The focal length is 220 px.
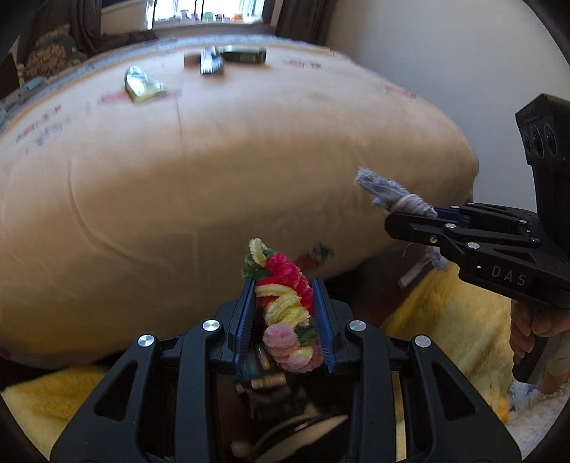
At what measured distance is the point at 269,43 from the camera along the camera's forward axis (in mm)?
570

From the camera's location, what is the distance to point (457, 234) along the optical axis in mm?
92

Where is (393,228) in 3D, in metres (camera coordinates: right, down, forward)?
(0.074, 0.000, 0.138)

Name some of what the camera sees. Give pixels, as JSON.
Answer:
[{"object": "yellow fluffy rug", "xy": [445, 320]}]

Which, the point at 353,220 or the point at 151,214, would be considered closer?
the point at 151,214

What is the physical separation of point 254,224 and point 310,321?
0.287 ft

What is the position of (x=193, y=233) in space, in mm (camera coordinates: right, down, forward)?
(-64, 3, 145)

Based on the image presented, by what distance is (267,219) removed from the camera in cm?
17.1

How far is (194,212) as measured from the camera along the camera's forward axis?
0.462ft

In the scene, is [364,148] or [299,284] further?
[364,148]

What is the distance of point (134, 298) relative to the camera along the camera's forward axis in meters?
0.143

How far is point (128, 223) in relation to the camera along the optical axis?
120 mm

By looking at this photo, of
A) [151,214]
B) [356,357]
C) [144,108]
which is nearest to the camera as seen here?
[356,357]

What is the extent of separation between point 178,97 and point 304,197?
175 millimetres

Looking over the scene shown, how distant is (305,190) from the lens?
17.7 cm

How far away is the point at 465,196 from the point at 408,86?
1131mm

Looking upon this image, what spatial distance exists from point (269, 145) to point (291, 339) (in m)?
0.135

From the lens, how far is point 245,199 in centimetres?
15.6
